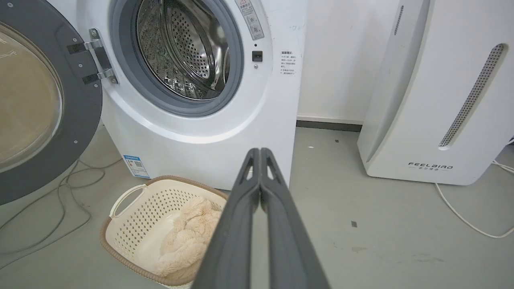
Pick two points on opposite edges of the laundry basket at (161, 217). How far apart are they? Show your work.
True size ≈ 25.9 cm
Edge pixels: (138, 273), (179, 177)
Size in the image = √((179 − 138)² + (273 − 177)²) = 104 px
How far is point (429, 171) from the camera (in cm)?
67.9
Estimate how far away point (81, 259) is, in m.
0.55
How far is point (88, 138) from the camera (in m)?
0.52
